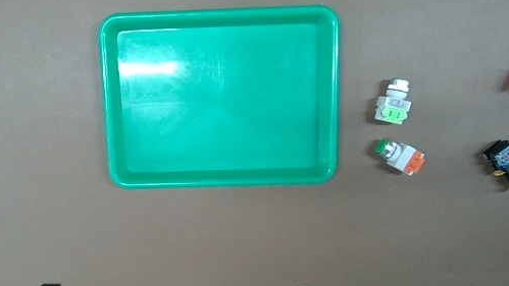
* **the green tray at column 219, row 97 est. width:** 334 millimetres
